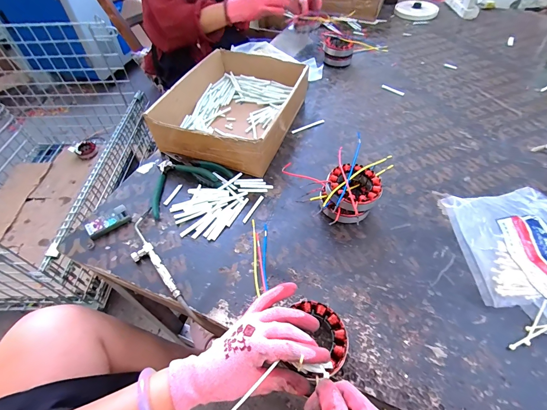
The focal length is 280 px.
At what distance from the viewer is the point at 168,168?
1.775 feet

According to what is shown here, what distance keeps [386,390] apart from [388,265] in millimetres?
165

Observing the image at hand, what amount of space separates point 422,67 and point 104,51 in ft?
3.535

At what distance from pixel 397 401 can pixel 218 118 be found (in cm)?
60.3

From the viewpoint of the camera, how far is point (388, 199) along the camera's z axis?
0.506 m

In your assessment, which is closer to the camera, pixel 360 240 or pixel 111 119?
pixel 360 240

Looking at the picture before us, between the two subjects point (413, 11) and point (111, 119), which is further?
point (111, 119)

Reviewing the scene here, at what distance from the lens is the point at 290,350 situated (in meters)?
0.289

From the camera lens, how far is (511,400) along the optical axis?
318 millimetres

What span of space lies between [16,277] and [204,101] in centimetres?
67.4

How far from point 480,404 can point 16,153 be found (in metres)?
1.716

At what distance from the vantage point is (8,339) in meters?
0.363

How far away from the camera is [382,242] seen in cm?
44.9

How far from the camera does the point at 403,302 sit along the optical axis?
1.281ft

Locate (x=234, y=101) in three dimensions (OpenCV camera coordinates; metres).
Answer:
(-0.096, -0.255, 0.688)

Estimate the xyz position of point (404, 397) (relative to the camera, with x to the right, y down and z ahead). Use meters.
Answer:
(0.150, 0.221, 0.320)

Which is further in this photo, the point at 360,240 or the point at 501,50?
the point at 501,50

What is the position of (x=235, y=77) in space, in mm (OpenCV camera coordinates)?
(-97, -326, 716)

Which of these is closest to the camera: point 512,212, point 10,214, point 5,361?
point 5,361

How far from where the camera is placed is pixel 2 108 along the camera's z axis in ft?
3.801

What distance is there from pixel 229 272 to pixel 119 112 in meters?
1.122

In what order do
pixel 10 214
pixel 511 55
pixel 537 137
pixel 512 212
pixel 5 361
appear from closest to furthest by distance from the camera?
pixel 5 361
pixel 512 212
pixel 537 137
pixel 511 55
pixel 10 214

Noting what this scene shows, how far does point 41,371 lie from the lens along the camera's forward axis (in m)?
0.340
